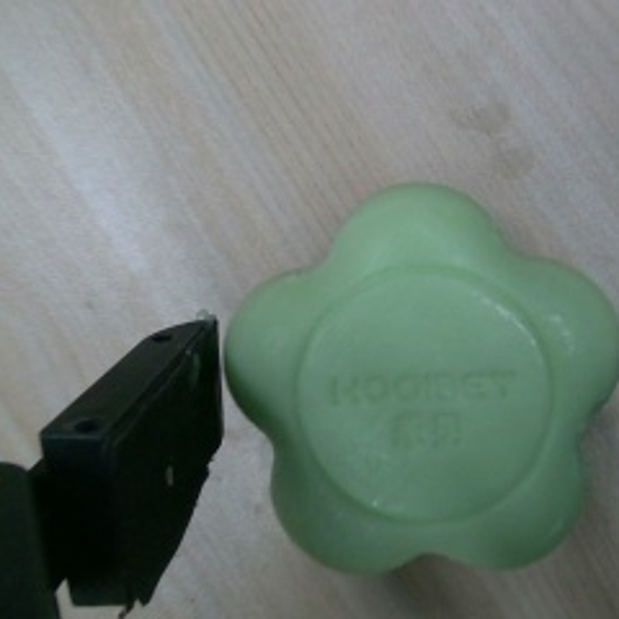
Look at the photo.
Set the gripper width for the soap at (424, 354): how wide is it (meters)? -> 0.061 m
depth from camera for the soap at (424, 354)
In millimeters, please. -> 83 mm
